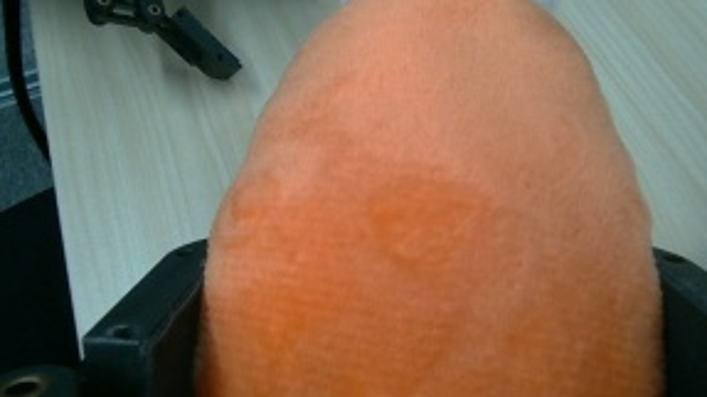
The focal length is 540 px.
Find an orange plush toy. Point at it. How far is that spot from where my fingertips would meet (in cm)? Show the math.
Where the fingertips would meet: pixel (408, 270), depth ≈ 11.2 cm
Orange plush toy: pixel (429, 358), depth ≈ 6.0 cm
Forward = object depth - fingertip depth = 6.0 - 11.2 = -5.2 cm
Right of the fingertips ≈ -0.2 cm
Down from the fingertips ≈ 0.6 cm
Total distance = √(forward² + right² + down²) = √((-5.2)² + (-0.2)² + 0.6²) = 5.2 cm
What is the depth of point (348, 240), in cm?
6.2
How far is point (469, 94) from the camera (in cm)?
6.8
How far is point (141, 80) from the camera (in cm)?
30.0
